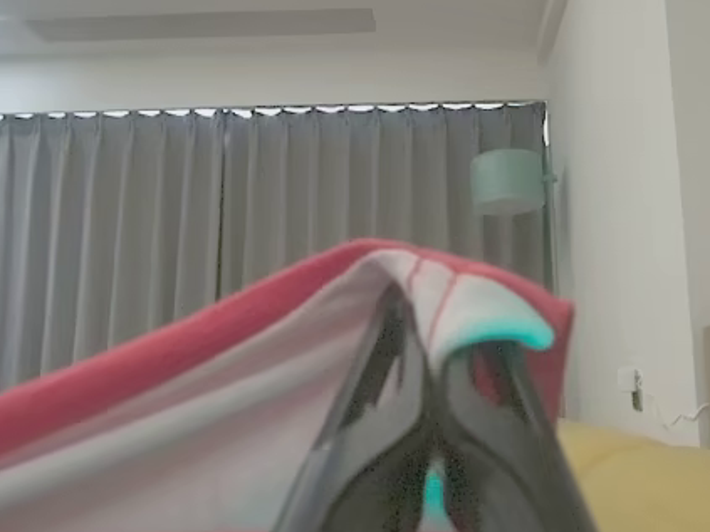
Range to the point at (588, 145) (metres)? 2.75 m.
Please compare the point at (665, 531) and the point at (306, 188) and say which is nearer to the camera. The point at (665, 531).
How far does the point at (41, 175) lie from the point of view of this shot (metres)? 3.98 m.
